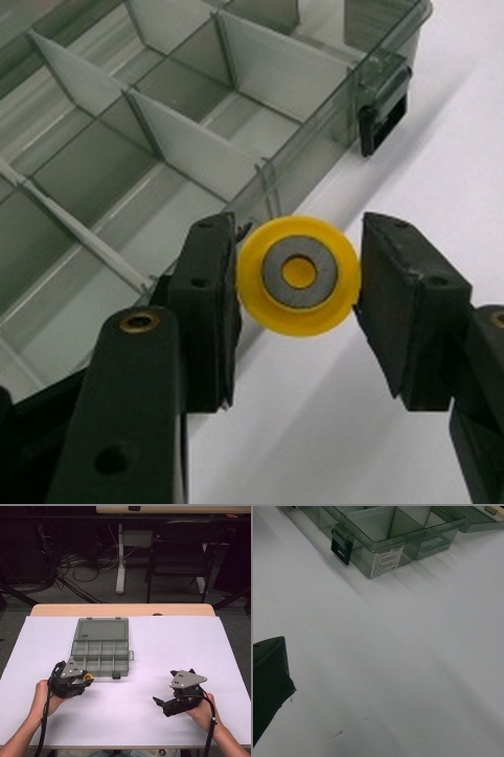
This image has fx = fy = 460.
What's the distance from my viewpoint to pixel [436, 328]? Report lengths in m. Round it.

About 0.07 metres.

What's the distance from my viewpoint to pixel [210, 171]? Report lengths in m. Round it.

About 0.17 metres.

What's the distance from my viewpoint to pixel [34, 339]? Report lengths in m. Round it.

About 0.17 metres.

